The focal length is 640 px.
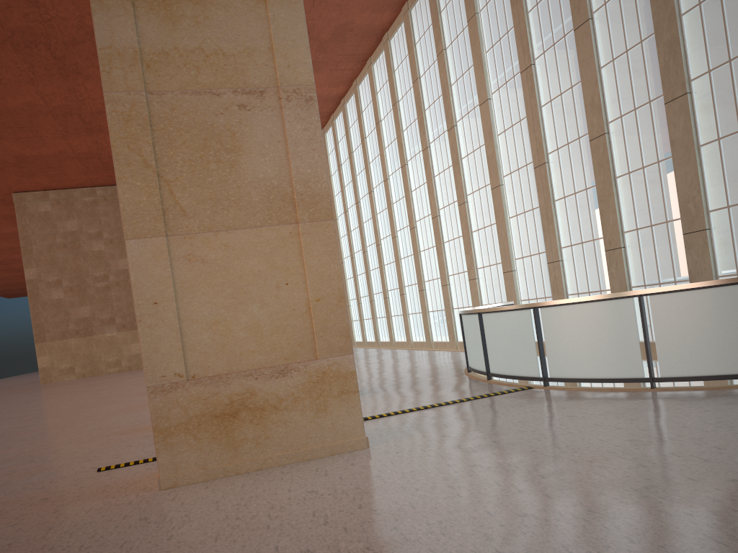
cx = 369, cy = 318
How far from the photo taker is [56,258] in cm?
5794

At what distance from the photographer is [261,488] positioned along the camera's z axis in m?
8.16

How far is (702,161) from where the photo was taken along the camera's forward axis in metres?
16.2

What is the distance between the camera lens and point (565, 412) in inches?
405

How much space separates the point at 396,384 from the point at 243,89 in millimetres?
9926

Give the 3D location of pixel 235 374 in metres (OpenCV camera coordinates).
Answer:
(-1.93, 0.81, 9.23)

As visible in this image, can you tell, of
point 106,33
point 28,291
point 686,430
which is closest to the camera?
point 686,430

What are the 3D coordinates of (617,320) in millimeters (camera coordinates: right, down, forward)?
(4495, 45, 11547)

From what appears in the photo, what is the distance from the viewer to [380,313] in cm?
4396

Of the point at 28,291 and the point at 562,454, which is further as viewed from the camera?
the point at 28,291

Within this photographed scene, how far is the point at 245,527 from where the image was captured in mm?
6632

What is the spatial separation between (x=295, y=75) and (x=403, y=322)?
29911 mm

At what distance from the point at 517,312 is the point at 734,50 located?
823 centimetres

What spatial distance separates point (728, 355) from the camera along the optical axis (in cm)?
1036

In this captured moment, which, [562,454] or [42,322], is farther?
[42,322]

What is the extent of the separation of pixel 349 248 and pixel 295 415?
39.6 m

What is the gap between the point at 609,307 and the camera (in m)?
11.6

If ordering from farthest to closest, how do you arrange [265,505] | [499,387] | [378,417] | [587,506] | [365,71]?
[365,71] → [499,387] → [378,417] → [265,505] → [587,506]

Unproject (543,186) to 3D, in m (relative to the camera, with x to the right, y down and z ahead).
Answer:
(6.24, -4.74, 22.87)

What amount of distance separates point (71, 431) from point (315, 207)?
11698 mm

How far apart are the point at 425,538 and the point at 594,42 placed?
721 inches

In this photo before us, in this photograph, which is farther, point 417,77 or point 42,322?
point 42,322

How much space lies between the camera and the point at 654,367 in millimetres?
18904
